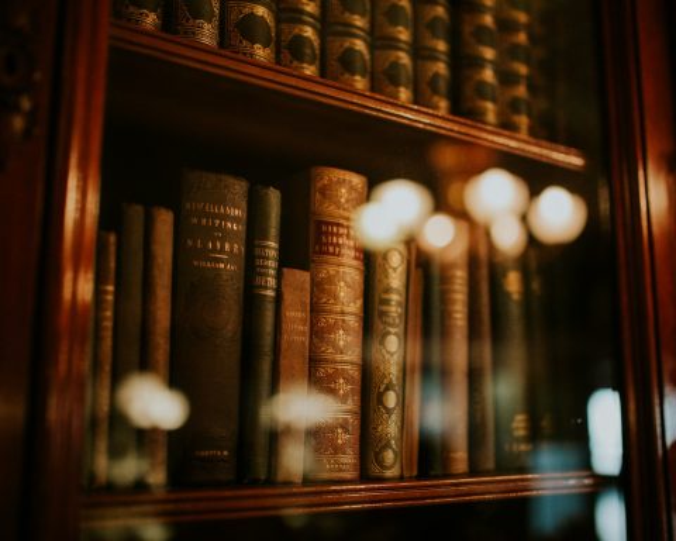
1. Estimate depth: the book spine seen at (337, 323). (Unit: millimetres)
871 millimeters
2. Quick sanity check: the lower shelf seen at (318, 496) more than 1000 millimeters out from the camera?
no
3. Would you say the upper shelf seen at (282, 106) sits under 2000 millimeters away from the camera?
yes
4. Depth of the thick book seen at (210, 324) from the viewer? (Unit: millimetres)
817 millimeters
5. Quick one: depth of the spot at pixel (128, 448)? (Unit: millimetres)
757 millimeters
6. What distance is there between the lower shelf seen at (318, 496) and the upper shelf seen at (282, 106)? (Unit: millimetres)
292 millimeters
7. the camera and the spot at pixel (324, 376) less than 1000 millimeters apart?
yes
8. Less than 1500 millimeters from the camera: is that where the spot at pixel (521, 419) is?
yes
